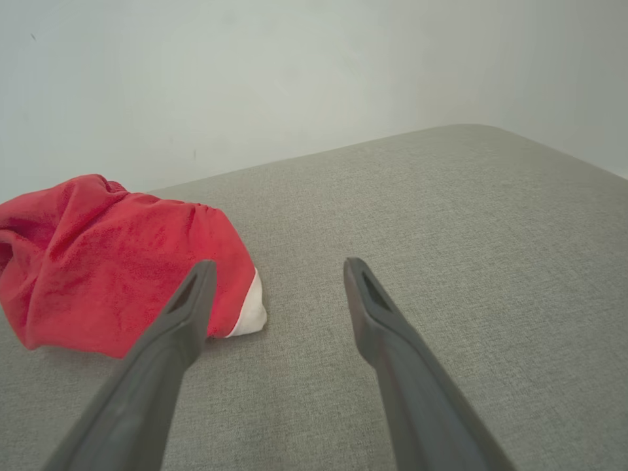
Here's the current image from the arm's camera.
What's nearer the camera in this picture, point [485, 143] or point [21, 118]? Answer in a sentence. Point [485, 143] is in front.
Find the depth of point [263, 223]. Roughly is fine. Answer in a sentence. Its depth is about 31 centimeters.
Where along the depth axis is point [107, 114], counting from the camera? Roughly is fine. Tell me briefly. Estimated at 58 centimeters.
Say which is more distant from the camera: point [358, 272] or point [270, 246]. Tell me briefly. Point [270, 246].
